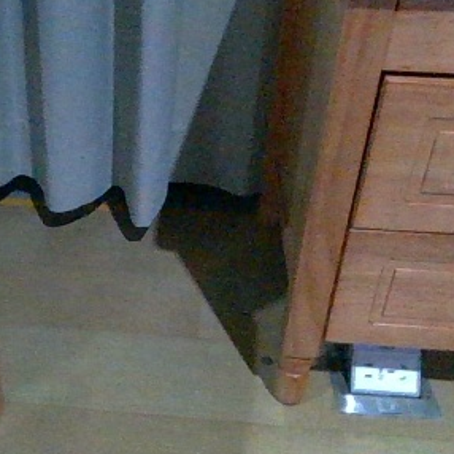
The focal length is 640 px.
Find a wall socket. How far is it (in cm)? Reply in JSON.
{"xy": [381, 369], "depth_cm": 72.1}
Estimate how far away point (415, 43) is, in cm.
47.2
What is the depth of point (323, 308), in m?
0.623
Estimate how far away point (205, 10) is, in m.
0.839
